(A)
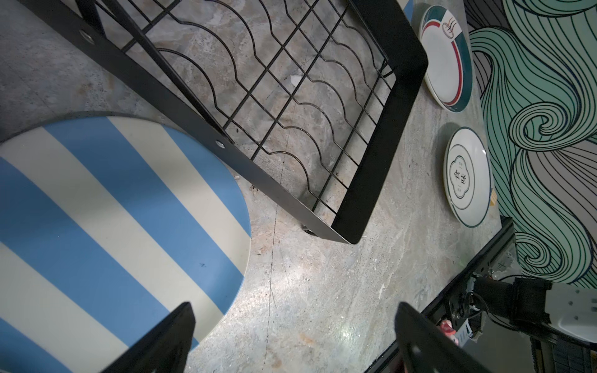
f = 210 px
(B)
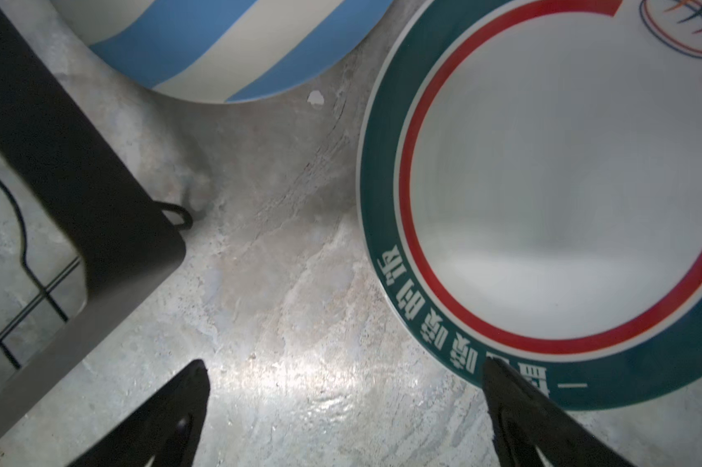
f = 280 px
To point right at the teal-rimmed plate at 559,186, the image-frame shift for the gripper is up.
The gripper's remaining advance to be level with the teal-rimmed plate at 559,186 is 0.071 m.
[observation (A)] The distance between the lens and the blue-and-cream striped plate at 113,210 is 0.171 m.
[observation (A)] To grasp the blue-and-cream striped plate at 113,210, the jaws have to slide left.
